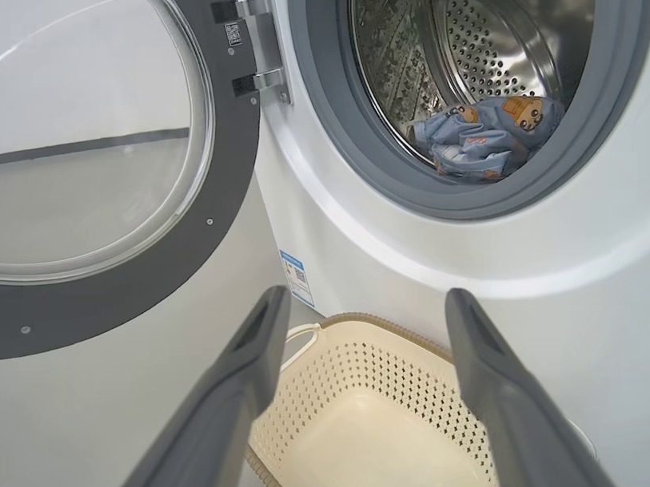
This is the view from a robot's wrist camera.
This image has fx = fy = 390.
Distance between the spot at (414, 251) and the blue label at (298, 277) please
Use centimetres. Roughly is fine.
Around 29 centimeters
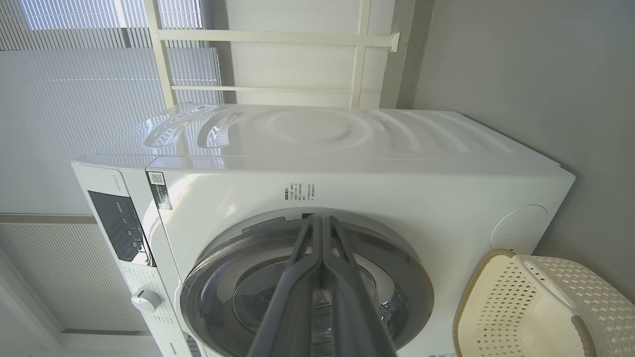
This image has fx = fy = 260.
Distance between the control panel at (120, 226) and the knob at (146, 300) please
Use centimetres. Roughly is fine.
Around 16 centimeters
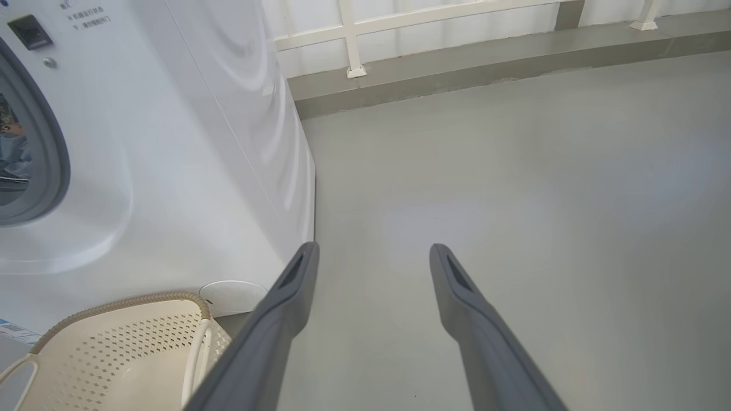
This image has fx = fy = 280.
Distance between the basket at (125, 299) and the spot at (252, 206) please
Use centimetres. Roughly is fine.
Around 28 centimeters
